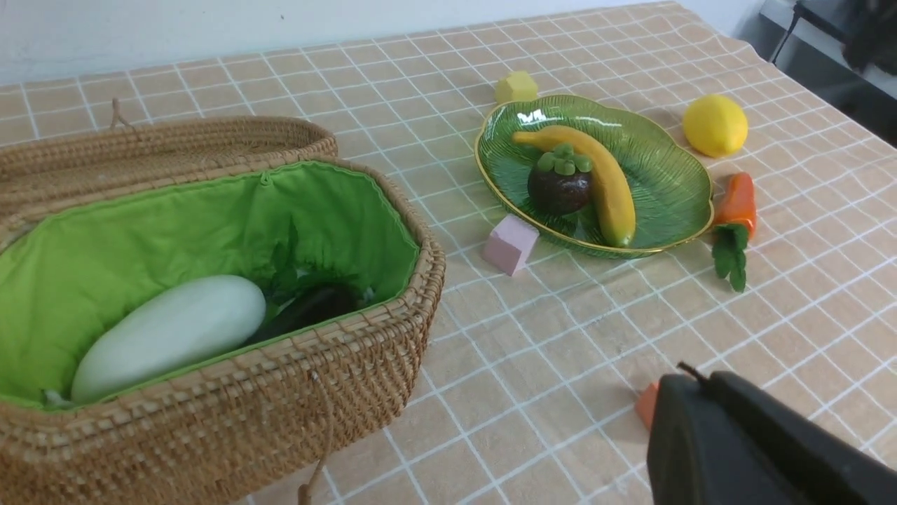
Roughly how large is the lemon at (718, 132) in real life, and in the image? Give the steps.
True size: about 7.7 cm
Opposite edges: (701, 97), (729, 154)
Size in the image = sqrt((729 - 701)^2 + (154 - 97)^2) = 64 px
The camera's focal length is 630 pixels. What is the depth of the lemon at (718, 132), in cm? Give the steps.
Depth = focal length * true size / size in the image = 630 * 7.7 / 64 = 75.8 cm
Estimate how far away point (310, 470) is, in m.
0.421
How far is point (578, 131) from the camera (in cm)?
66.8
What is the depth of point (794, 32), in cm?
129.8
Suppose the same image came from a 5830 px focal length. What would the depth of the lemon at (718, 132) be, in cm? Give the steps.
Depth = focal length * true size / size in the image = 5830 * 7.7 / 64 = 701.4 cm
